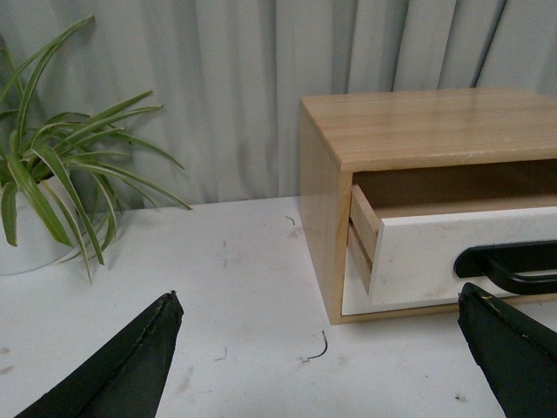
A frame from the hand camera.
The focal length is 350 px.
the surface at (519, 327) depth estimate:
7.8 cm
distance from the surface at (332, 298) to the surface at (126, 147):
41.6 cm
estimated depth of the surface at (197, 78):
53.9 cm
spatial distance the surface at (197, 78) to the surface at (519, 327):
54.8 cm
